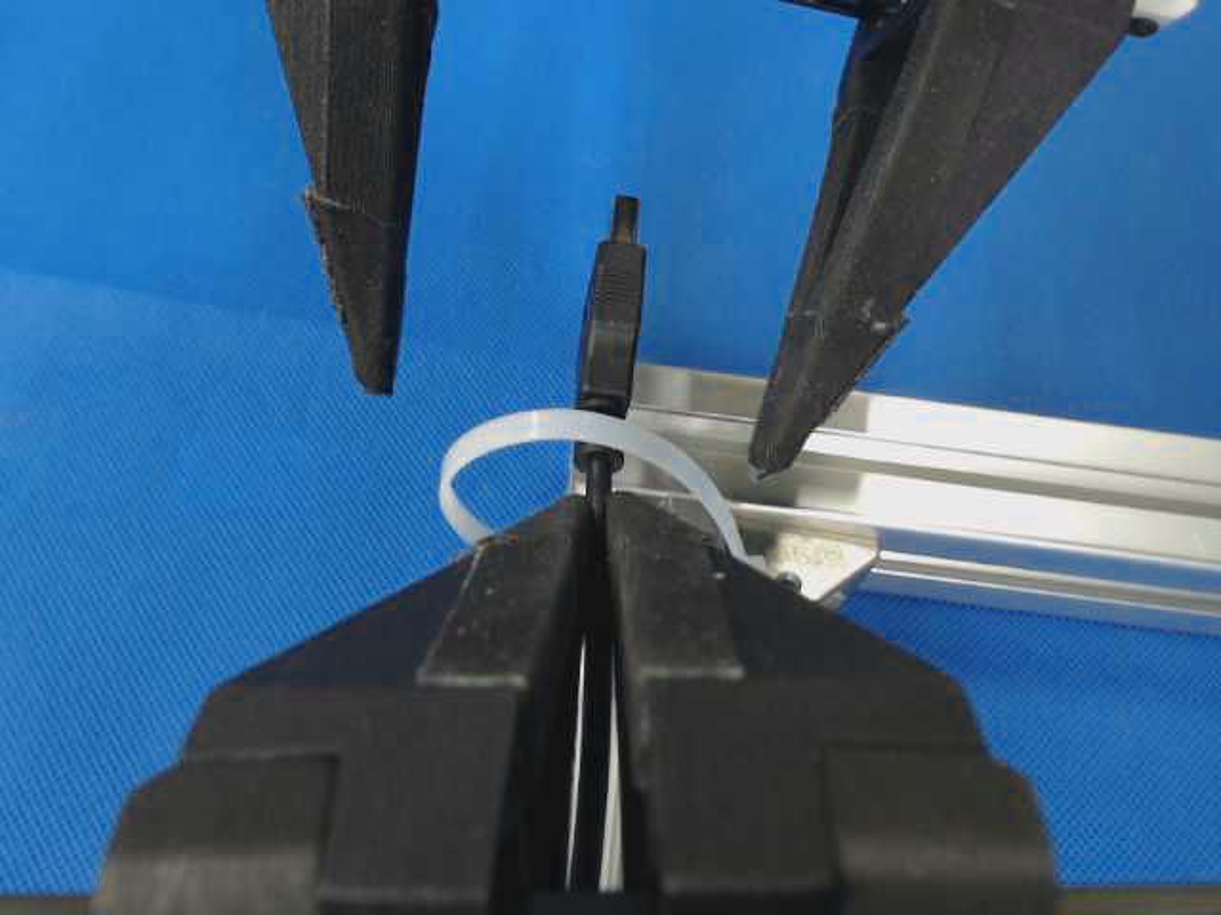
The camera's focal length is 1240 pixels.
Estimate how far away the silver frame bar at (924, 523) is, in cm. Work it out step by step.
Physical span ≈ 3.7 cm
Endpoints: (915, 596), (941, 403)
Apparent span = √((941 - 915)² + (596 - 403)²) = 195 px
Depth = focal length × physical span / apparent span = 1240 × 3.7 / 195 = 23.5 cm
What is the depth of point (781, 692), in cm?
9.1
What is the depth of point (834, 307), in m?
0.14
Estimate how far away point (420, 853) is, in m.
0.08
